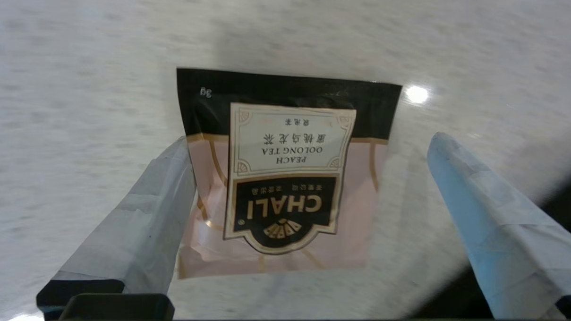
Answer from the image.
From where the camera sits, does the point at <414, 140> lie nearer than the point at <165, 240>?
No
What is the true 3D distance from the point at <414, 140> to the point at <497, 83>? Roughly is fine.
About 4 centimeters
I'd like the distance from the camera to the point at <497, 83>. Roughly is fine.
About 13 centimeters
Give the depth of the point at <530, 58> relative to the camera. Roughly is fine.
About 13 centimeters
